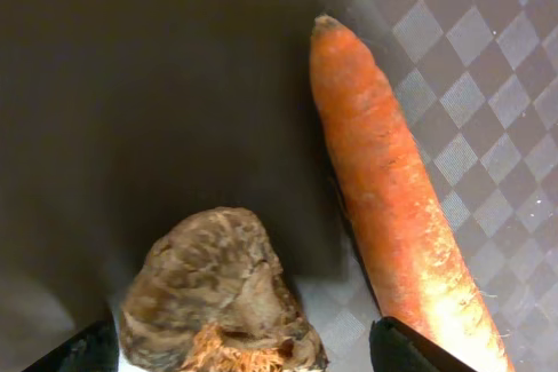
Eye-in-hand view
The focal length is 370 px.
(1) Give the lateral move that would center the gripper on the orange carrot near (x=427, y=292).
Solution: Right: 0.047 meters
